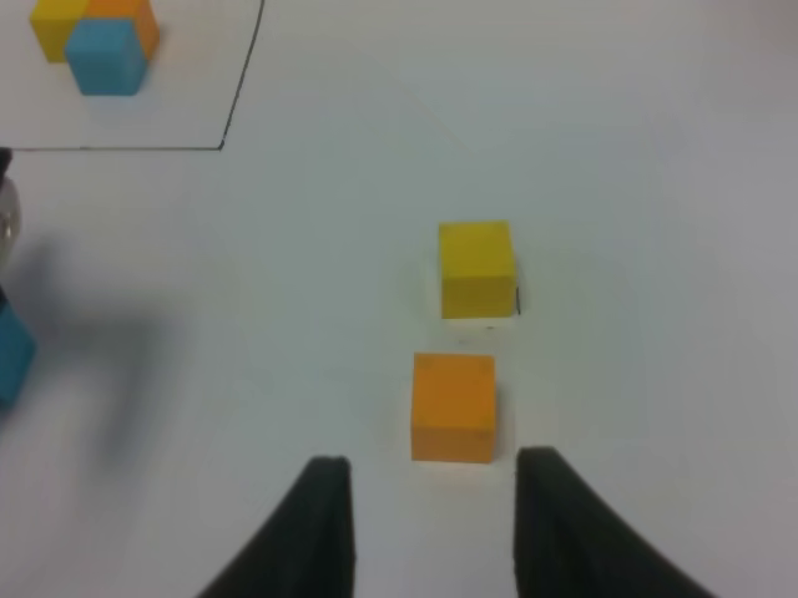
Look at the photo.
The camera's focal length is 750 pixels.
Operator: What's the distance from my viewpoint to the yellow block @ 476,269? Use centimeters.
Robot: 40.8 cm, roughly.
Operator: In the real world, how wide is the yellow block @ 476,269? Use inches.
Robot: Best guess: 1.6 in.
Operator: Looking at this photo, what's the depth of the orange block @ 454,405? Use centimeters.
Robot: Roughly 36.0 cm from the viewpoint.
